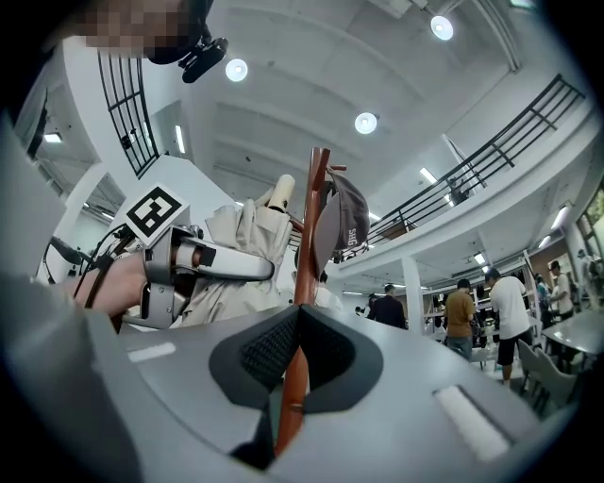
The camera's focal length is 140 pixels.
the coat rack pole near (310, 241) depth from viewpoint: 0.24 meters.
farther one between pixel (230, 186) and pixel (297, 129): Pixel (230, 186).
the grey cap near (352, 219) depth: 0.26 meters.
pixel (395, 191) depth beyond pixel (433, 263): 1.61 meters.
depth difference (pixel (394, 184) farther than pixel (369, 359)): 4.11 meters.
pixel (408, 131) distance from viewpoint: 2.79 meters.
